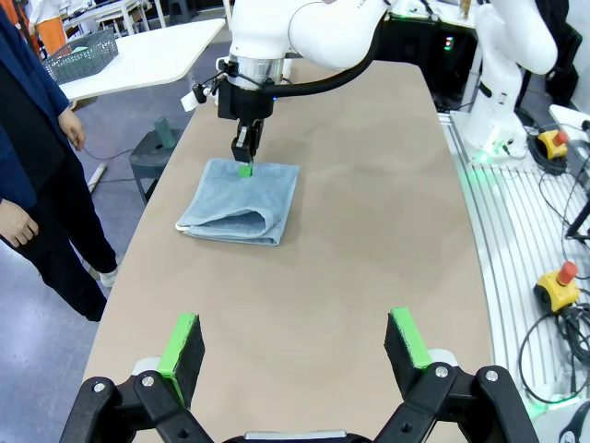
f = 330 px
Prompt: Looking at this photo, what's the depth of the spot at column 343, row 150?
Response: Looks like 0.658 m.

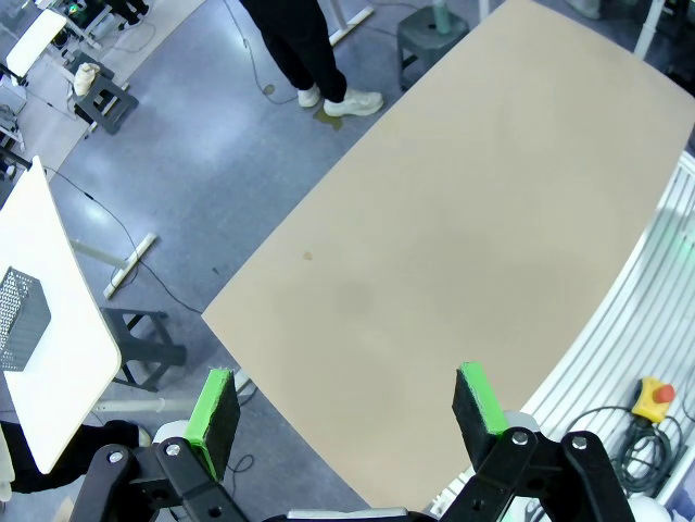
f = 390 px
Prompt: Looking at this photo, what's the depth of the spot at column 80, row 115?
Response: Looks like 2.560 m.

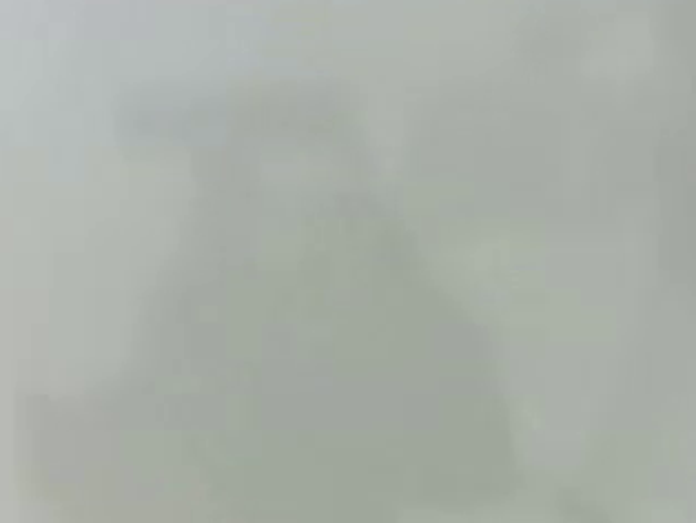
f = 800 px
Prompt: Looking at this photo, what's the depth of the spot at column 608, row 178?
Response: Looks like 0.265 m.

